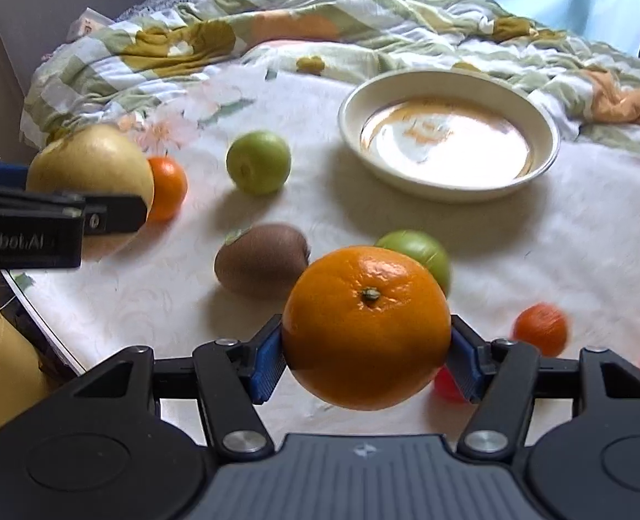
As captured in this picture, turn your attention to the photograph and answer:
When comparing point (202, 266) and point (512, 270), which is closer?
point (512, 270)

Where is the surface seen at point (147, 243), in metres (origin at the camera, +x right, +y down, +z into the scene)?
(-0.140, -0.011, 0.312)

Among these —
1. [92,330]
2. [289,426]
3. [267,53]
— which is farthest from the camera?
[267,53]

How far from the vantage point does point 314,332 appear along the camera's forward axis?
0.109 m

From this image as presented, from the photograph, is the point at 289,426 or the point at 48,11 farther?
the point at 48,11

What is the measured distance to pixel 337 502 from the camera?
0.155ft

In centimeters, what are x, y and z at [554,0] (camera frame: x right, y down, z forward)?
(81.6, -91.5, 106.3)

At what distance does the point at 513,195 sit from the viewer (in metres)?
0.304

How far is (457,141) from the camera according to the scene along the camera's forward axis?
0.346m

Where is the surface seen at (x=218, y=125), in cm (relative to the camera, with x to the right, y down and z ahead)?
(-11.0, -14.0, 40.9)

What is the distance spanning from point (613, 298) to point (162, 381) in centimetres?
28.0

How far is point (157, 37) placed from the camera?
36.91 inches

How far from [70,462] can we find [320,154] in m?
0.336

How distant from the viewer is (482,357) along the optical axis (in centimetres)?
9.6

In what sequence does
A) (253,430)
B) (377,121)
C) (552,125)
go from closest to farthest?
(253,430) → (552,125) → (377,121)

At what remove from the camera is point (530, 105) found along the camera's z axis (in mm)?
335

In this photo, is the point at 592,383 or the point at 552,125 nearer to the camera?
the point at 592,383

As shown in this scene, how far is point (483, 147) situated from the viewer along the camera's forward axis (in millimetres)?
335

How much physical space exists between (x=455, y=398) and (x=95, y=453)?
19.1 centimetres

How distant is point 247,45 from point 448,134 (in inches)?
31.68

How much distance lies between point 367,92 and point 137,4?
1263 mm

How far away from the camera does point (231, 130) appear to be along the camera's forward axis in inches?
15.72

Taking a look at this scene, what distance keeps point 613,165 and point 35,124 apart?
1228 mm
